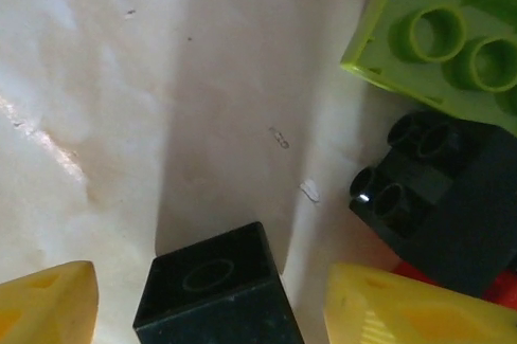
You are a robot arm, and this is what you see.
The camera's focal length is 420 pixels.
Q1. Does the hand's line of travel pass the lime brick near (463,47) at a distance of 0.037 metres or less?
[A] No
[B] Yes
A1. A

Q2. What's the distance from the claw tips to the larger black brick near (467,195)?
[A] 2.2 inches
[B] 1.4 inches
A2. A

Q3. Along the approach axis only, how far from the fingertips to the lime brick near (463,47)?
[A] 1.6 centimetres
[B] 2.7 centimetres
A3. B

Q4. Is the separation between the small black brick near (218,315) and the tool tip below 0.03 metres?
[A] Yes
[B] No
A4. A

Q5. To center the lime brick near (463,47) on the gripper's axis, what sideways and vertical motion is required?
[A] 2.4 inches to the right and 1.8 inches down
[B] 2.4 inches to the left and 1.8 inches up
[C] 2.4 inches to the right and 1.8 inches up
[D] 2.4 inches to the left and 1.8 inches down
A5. C

